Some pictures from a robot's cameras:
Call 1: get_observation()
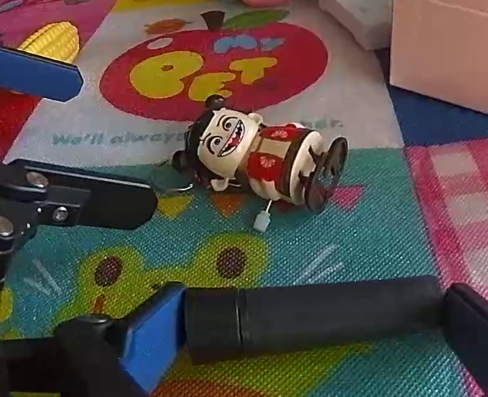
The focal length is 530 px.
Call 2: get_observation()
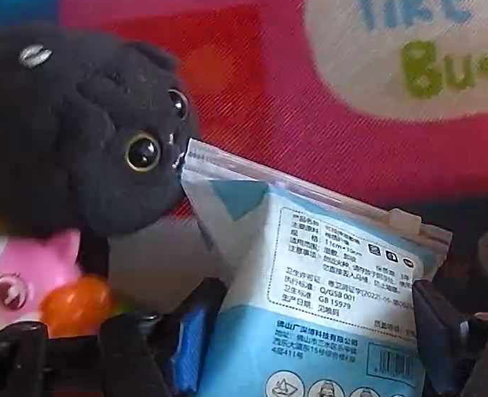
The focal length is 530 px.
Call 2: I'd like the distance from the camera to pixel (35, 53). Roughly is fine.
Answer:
about 147 millimetres
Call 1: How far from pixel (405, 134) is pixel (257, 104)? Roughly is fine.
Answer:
about 78 millimetres
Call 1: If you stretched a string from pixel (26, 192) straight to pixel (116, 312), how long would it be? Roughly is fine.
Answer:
about 58 millimetres
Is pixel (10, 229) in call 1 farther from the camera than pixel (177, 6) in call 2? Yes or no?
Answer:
no
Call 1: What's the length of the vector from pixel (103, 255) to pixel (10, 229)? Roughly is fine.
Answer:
about 88 millimetres
